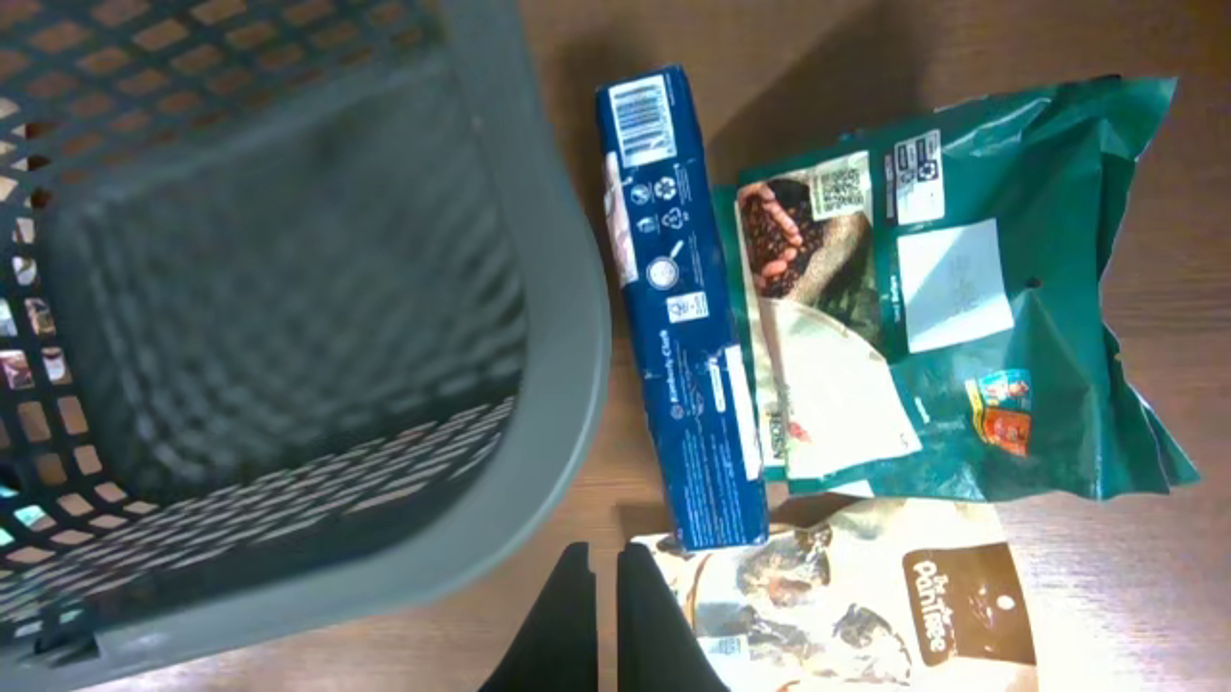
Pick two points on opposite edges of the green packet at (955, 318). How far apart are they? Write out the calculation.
Physical size ~ 20.4 cm
Endpoints: (943, 110), (966, 498)
Size in the image = sqrt((966 - 943)**2 + (498 - 110)**2) = 389 px
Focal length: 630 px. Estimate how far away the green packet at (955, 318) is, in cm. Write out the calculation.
Depth = focal length * physical size / size in the image = 630 * 20.4 / 389 = 33.0 cm
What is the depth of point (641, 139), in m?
0.345
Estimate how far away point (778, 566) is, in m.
0.397
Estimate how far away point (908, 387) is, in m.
0.313
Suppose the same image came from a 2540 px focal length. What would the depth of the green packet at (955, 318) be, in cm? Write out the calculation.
Depth = focal length * physical size / size in the image = 2540 * 20.4 / 389 = 133.2 cm
